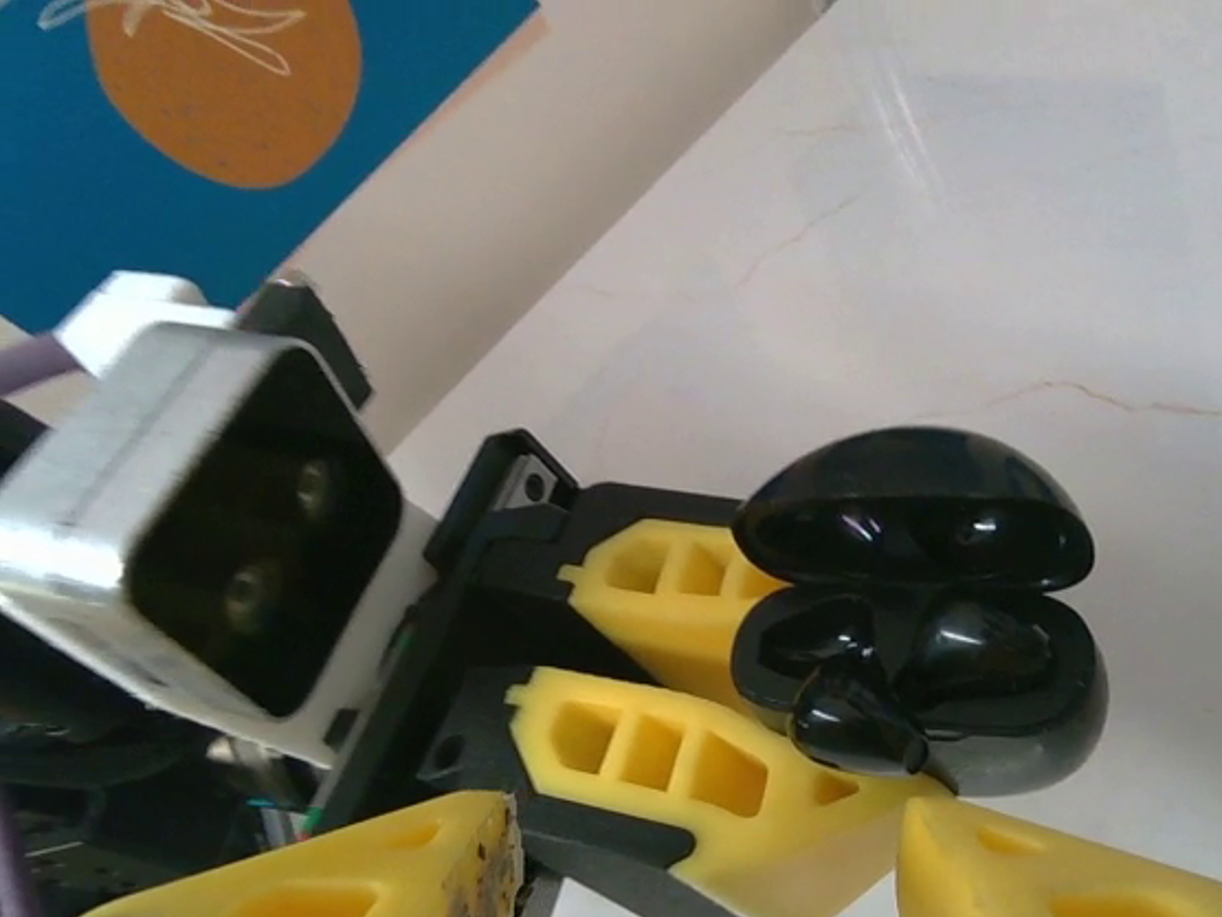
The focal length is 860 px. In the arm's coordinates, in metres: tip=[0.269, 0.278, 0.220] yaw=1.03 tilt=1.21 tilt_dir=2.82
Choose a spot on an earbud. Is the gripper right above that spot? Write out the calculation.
Earbud: pixel (858, 720)
Spot straight below the gripper: below the picture
Error right in the picture ~ 0.014 m
Error up in the picture ~ 0.015 m
Picture right, in the arm's axes = (cos(yaw), sin(yaw)) = (cos(1.03), sin(1.03)) = (0.515, 0.857)
Picture up, in the arm's axes = (-sin(yaw), cos(yaw)) = (-0.857, 0.515)
Move = error right * picture right + error up * picture up = 0.014 * (0.515, 0.857) + 0.015 * (-0.857, 0.515) = (-0.006, 0.020) m
Target = tip + move = (0.269, 0.278) + (-0.006, 0.020) = (0.263, 0.298) m
Distance to move = sqrt((-0.006)**2 + 0.020**2) = 0.021 m
Lined up (within 0.02 m)? 0.021 >= 0.02, so no
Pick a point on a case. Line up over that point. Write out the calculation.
Case: pixel (985, 680)
Spot straight below the gripper: below the picture
Error right in the picture ~ 0.030 m
Error up in the picture ~ 0.018 m
Picture right, in the arm's axes = (cos(yaw), sin(yaw)) = (cos(1.03), sin(1.03)) = (0.515, 0.857)
Picture up, in the arm's axes = (-sin(yaw), cos(yaw)) = (-0.857, 0.515)
Move = error right * picture right + error up * picture up = 0.030 * (0.515, 0.857) + 0.018 * (-0.857, 0.515) = (0.000, 0.035) m
Target = tip + move = (0.269, 0.278) + (0.000, 0.035) = (0.269, 0.313) m
Distance to move = sqrt(0.000**2 + 0.035**2) = 0.035 m
Lined up to begin with (within 0.02 m)? 0.035 >= 0.02, so no
